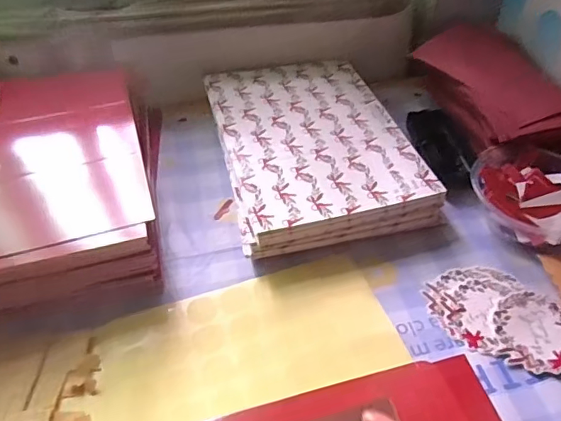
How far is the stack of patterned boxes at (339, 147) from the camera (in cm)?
52.6
